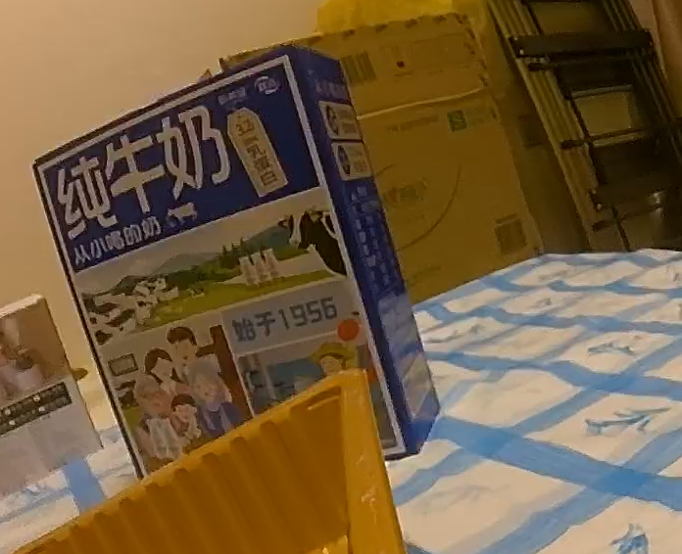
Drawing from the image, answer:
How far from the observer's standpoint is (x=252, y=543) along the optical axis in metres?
0.299

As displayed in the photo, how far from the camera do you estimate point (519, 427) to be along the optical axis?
45.7cm

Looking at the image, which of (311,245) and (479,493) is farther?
(311,245)

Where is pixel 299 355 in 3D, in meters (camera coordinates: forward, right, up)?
(0.484, -0.028, -0.052)

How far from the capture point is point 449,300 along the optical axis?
3.083 feet

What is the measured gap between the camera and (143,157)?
493 mm

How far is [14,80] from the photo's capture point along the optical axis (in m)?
1.271

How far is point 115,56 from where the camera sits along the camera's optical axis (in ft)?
4.432

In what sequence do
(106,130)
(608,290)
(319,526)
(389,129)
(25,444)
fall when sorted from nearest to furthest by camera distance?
(319,526)
(106,130)
(25,444)
(608,290)
(389,129)

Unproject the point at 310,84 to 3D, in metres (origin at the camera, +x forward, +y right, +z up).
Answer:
(0.453, -0.020, 0.123)

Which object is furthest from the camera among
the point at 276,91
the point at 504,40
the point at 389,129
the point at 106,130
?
the point at 504,40

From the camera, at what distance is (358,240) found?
0.463m

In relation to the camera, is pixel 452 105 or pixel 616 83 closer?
pixel 452 105

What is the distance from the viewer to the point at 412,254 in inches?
39.24

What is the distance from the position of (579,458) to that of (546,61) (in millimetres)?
1370

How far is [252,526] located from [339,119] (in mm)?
285

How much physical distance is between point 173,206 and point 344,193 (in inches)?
4.68

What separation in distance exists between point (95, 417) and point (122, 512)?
24.38 inches

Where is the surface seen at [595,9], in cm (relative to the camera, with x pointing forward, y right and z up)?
(171.7, 62.7, 71.3)

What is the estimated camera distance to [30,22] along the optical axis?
1288 millimetres

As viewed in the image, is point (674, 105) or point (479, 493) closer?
point (479, 493)

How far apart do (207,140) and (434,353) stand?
1.104ft

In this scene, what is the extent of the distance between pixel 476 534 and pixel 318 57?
1.054ft
